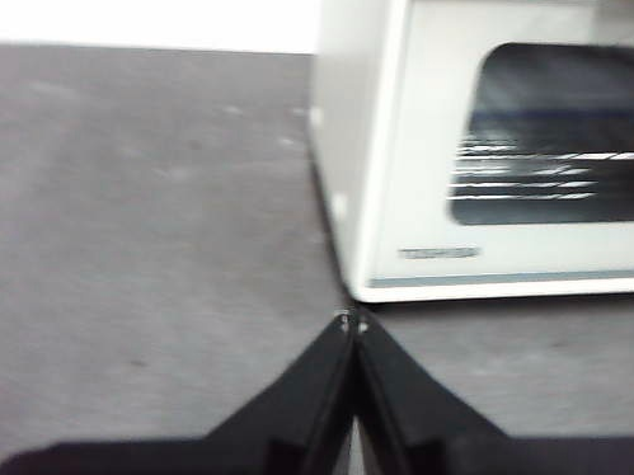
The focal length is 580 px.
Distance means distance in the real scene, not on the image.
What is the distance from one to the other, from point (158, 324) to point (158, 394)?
0.046 meters

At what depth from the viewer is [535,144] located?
251mm

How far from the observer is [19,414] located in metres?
0.259

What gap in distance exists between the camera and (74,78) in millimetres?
587

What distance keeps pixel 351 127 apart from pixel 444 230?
0.220 ft

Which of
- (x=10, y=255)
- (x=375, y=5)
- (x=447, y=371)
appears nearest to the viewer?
(x=375, y=5)

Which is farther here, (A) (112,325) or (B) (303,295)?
(B) (303,295)

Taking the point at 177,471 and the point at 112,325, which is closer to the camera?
the point at 177,471

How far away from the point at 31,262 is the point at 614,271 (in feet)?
1.063

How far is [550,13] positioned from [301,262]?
0.657 feet

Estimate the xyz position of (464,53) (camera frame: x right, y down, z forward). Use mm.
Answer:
(58, -72, 221)

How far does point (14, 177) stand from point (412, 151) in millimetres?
309

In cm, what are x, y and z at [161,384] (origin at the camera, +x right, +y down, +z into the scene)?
(-7.1, 6.7, 27.5)

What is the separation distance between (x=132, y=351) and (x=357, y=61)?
0.577ft

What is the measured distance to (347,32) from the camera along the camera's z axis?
0.930ft

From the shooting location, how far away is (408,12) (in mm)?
209

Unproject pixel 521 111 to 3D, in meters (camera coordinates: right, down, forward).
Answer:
(0.088, -0.054, 0.240)

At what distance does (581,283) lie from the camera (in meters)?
0.302

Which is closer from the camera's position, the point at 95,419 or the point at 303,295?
the point at 95,419

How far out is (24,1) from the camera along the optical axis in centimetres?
65.2

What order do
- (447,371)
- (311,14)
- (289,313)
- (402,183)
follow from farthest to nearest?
(311,14)
(289,313)
(447,371)
(402,183)

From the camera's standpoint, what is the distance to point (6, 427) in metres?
0.254

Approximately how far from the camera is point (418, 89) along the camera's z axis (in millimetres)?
228
